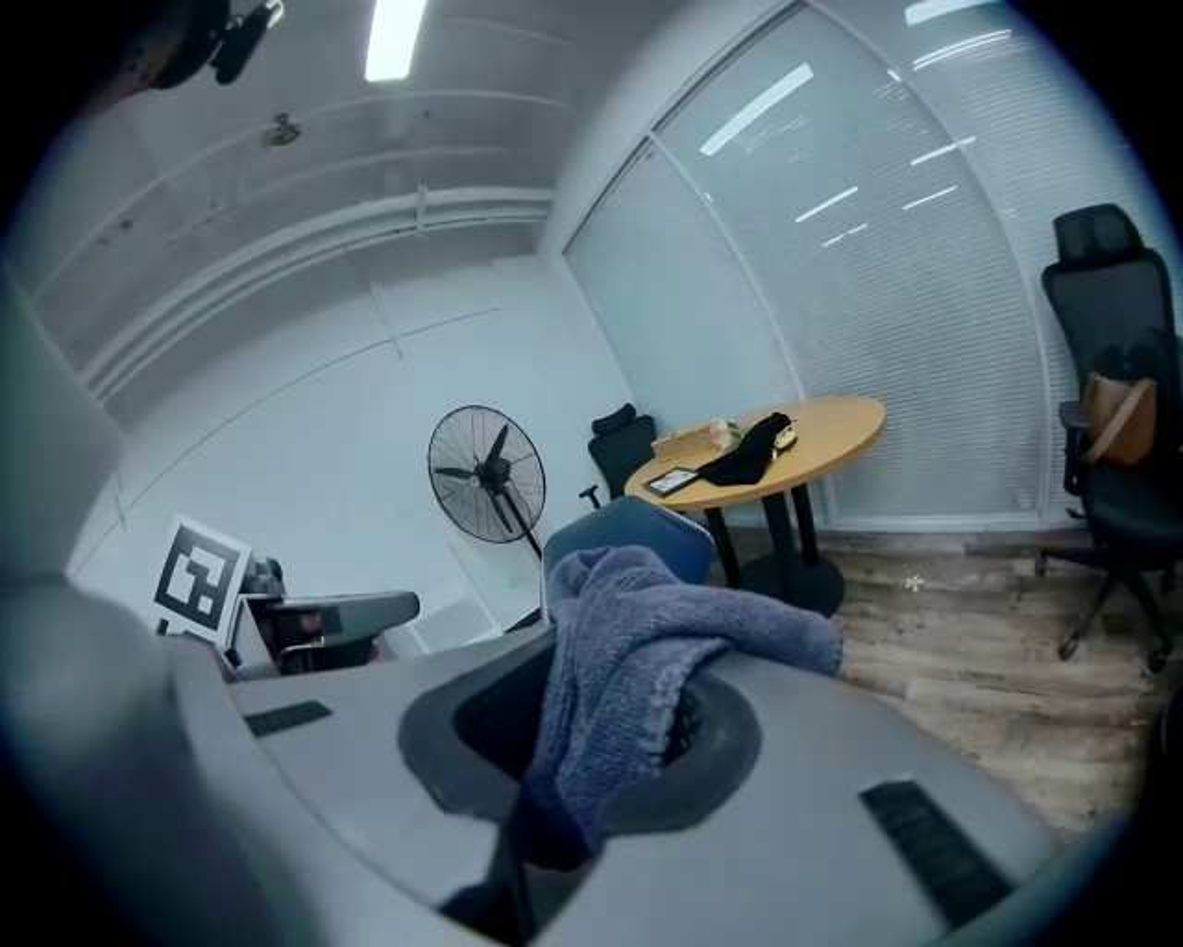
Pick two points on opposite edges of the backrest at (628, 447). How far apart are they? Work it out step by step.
Real span ≈ 47.1 cm
Edge pixels: (595, 464), (655, 435)
Span in pixels = √((655 − 595)² + (464 − 435)²) = 67 px
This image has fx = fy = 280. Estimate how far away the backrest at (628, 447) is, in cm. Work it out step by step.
Depth = focal length × real span / span in pixels = 280 × 47.1 / 67 = 196.8 cm
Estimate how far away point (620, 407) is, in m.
2.070
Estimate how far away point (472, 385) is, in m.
1.677
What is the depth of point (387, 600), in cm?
17.0
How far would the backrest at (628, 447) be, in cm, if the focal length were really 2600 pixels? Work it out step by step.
Depth = focal length × real span / span in pixels = 2600 × 47.1 / 67 = 1827.8 cm
